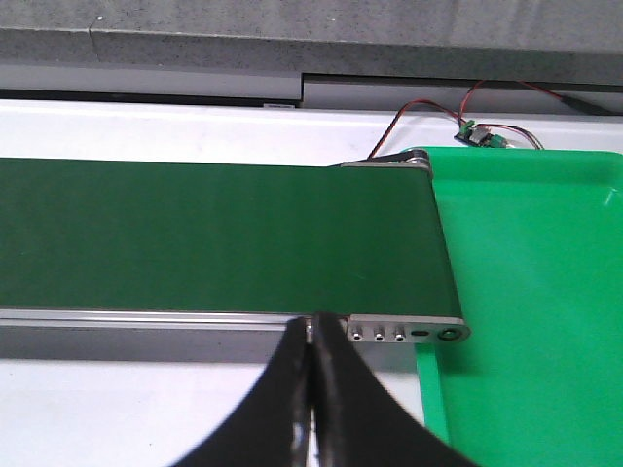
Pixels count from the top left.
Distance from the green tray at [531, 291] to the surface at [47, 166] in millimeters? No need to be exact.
417mm
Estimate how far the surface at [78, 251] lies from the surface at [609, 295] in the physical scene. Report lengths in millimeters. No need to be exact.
422mm
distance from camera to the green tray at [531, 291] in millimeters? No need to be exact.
405mm
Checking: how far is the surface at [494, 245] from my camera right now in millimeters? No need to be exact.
440mm
